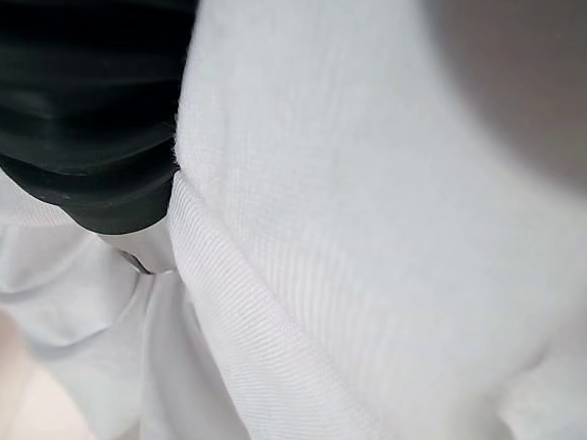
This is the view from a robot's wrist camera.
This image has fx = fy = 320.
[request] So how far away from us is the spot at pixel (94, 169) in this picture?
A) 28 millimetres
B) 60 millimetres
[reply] B)
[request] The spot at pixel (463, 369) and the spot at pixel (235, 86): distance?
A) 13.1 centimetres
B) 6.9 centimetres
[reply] B)
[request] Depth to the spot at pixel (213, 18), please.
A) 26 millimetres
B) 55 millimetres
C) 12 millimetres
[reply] B)
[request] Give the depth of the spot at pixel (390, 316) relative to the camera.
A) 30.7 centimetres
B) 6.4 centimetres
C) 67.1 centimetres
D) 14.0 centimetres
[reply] B)
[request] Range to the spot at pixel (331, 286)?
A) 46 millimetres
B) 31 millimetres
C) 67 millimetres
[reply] C)
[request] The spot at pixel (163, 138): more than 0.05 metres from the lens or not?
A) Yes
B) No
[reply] A)
